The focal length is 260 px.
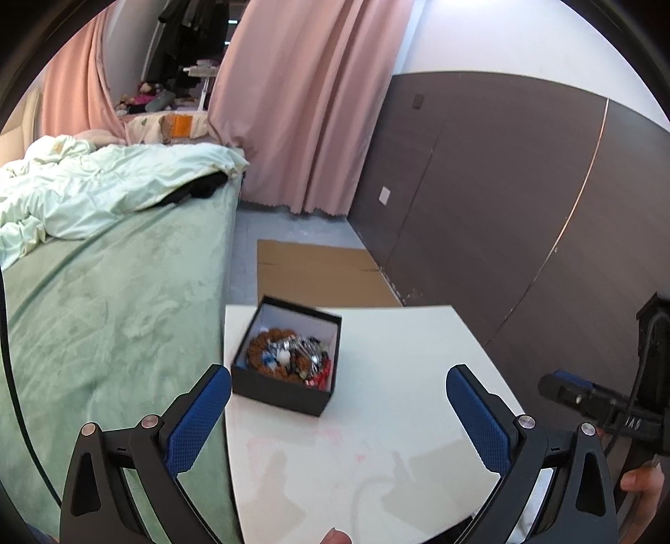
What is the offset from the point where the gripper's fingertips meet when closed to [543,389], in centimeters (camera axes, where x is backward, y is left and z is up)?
(-0.6, -15.4, -3.9)

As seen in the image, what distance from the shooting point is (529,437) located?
51mm

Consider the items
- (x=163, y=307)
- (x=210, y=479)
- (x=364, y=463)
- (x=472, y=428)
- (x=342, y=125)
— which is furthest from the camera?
(x=342, y=125)

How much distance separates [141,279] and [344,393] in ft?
1.180

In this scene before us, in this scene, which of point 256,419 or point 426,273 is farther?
point 426,273

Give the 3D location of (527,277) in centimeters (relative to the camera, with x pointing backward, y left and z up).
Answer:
(-61.9, -57.0, 4.1)

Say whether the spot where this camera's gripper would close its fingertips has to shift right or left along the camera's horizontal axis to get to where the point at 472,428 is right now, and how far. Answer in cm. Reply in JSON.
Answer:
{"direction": "right", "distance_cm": 5.0}

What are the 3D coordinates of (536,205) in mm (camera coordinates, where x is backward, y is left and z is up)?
(-573, -601, 258)

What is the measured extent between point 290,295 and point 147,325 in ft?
2.621

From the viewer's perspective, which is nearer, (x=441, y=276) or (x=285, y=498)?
(x=285, y=498)

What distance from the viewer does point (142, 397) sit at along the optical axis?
0.668 feet

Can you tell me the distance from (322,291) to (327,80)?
47.20 inches

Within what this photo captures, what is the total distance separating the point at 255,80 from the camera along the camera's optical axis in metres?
1.007

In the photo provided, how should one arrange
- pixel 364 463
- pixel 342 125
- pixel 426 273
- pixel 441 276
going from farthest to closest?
pixel 342 125, pixel 426 273, pixel 441 276, pixel 364 463

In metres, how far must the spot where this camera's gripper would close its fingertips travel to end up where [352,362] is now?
0.218

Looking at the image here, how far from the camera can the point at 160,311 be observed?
0.302 m

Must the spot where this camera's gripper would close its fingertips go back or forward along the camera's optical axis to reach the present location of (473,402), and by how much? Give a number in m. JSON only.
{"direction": "back", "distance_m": 0.052}

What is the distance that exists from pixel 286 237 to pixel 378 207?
56.9cm

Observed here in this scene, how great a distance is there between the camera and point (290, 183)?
5.041 ft

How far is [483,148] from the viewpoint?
739mm

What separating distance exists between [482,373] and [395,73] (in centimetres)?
179.8

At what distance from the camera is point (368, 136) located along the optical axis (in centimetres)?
144.8

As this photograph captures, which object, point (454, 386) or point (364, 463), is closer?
point (454, 386)

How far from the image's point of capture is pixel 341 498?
0.190m

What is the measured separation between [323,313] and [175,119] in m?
1.329

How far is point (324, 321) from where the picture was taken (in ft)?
1.049

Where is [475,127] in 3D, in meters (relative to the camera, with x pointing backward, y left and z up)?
(-0.755, -0.545, 0.641)
